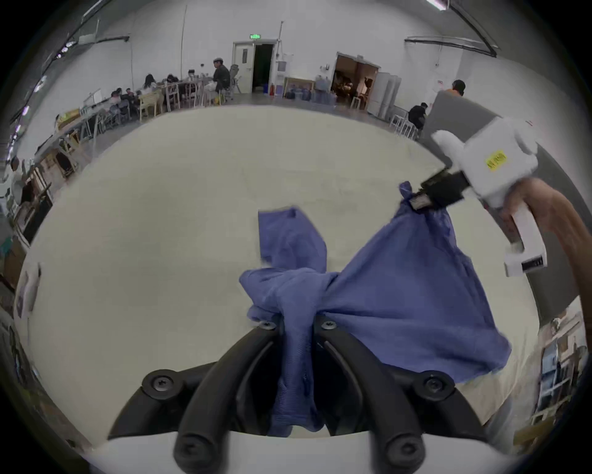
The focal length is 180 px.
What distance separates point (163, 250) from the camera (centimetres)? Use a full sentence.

Seen from the camera, point (163, 250) lies at a depth of 20.6cm.

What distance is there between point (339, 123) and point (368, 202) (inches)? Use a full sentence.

The segment joining point (339, 123) and point (368, 202) has a length of 27.8in.

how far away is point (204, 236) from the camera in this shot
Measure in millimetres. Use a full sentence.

The distance between the lens and point (204, 236) is 232mm.

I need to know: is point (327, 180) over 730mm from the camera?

no

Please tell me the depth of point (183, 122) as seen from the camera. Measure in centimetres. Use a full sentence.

The z-distance from the camera to point (183, 122) is 61.9cm.

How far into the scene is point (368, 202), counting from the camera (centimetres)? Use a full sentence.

In camera coordinates, point (368, 202) has a depth of 33.7cm.

